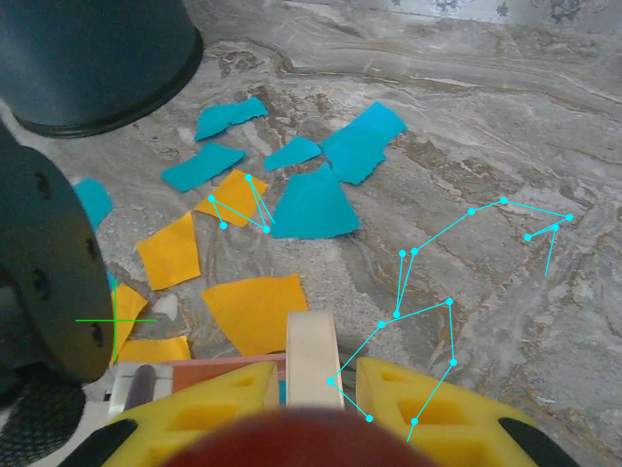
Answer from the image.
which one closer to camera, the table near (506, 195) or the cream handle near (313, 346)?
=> The cream handle.
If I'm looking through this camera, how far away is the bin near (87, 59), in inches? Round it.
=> 13in.
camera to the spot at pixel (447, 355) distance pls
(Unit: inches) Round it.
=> 9in.
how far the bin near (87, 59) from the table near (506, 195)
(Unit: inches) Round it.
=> 15in.
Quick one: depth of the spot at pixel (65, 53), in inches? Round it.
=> 13in.
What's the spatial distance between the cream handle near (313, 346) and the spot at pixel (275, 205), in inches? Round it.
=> 9in.
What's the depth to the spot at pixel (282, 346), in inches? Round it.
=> 10in.
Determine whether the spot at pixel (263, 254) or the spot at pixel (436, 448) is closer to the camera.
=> The spot at pixel (436, 448).
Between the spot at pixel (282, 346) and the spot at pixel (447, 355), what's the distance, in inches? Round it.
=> 4in.
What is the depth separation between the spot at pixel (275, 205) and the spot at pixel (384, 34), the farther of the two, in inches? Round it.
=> 4in.
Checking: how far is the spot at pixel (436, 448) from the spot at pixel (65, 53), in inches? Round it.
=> 16in.
